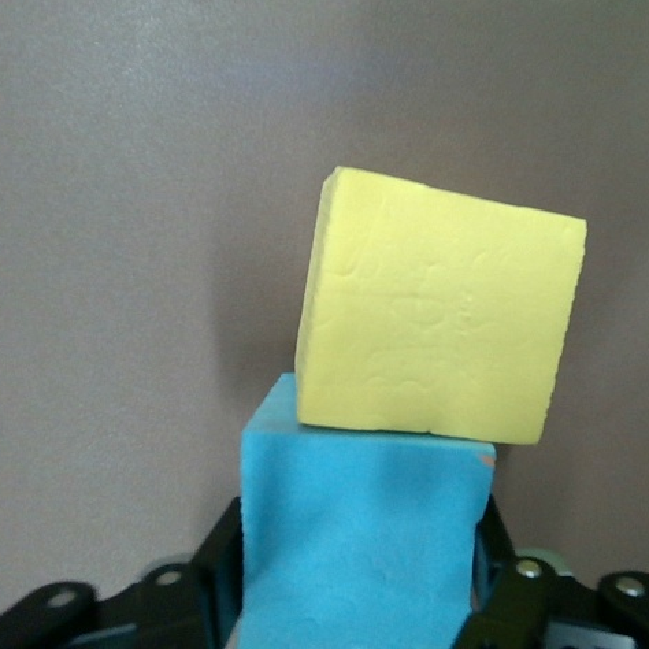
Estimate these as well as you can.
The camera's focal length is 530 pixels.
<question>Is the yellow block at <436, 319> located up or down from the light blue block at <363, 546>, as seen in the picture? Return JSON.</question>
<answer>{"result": "up"}</answer>
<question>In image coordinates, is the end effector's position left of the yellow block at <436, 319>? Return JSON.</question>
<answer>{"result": true}</answer>
